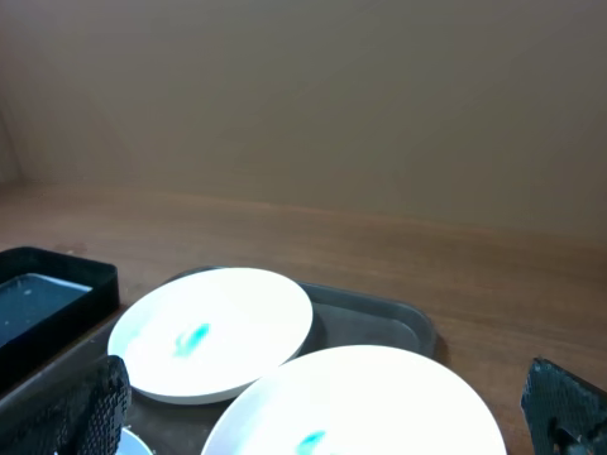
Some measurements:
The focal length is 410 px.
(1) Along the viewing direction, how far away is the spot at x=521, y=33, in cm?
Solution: approximately 46.8 cm
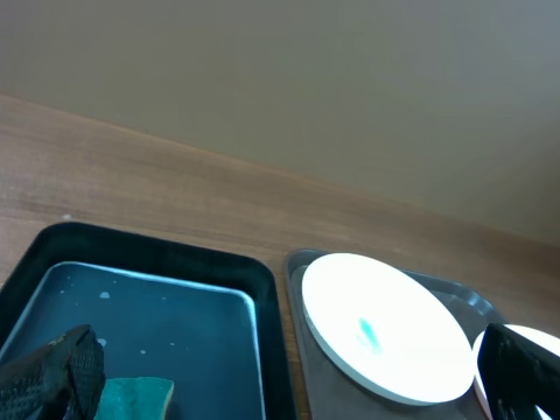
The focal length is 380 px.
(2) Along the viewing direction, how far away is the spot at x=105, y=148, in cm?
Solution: approximately 49.9 cm
